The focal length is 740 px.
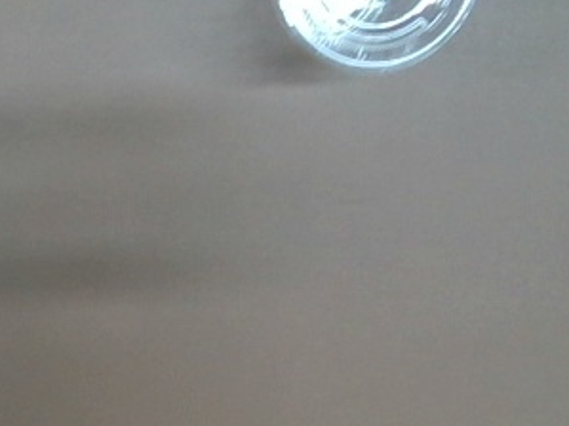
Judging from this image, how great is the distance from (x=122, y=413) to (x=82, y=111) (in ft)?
0.756

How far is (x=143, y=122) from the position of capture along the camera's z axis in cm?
49.8

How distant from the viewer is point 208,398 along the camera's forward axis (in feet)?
1.808

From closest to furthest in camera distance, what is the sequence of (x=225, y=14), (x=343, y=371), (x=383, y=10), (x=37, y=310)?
(x=383, y=10) → (x=225, y=14) → (x=37, y=310) → (x=343, y=371)

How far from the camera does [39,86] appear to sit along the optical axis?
0.485m

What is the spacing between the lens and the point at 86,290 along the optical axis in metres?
0.522

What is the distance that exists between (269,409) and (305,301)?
0.300ft

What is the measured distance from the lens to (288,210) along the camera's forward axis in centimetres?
52.2

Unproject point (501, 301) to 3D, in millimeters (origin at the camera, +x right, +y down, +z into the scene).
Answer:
(155, 65, 554)

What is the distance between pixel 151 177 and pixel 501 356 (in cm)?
29.0

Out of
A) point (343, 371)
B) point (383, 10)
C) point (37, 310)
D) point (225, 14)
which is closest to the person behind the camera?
point (383, 10)

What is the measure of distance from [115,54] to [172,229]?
0.126 m

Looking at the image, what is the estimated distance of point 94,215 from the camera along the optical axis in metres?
0.510

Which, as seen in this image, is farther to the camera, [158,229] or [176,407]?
[176,407]

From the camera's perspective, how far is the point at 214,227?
0.520 m

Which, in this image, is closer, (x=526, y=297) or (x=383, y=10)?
(x=383, y=10)

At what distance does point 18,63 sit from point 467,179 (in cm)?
31.6

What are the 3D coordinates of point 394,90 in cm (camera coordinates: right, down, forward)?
(7.2, -8.1, 51.1)

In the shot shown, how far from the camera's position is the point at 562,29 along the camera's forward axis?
512 mm

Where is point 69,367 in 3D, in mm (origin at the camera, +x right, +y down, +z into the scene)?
(-162, 117, 535)

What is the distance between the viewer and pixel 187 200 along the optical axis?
514mm

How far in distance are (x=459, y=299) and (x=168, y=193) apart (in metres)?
0.224

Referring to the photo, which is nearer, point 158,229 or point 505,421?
point 158,229
